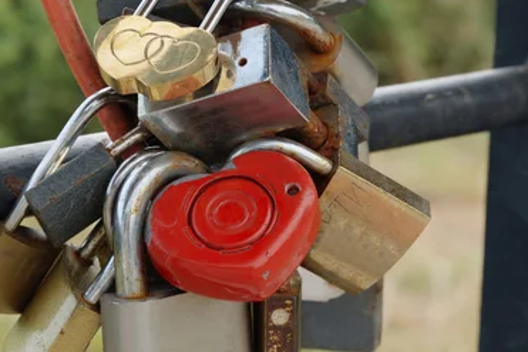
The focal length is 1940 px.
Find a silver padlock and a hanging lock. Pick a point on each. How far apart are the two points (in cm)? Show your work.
Silver padlock: pixel (235, 99), depth ≈ 55.7 cm
Hanging lock: pixel (16, 244), depth ≈ 59.8 cm
Difference in the image plane ≈ 8.2 cm
Depth difference = 59.8 - 55.7 = 4.1 cm
Total distance = √(difference in the image plane² + depth difference²) = √(8.2² + 4.1²) = 9.2 cm
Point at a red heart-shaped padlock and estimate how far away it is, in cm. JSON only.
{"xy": [235, 228], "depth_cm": 56.1}
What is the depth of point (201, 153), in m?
0.583
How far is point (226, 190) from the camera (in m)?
0.564
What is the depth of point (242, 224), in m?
0.561
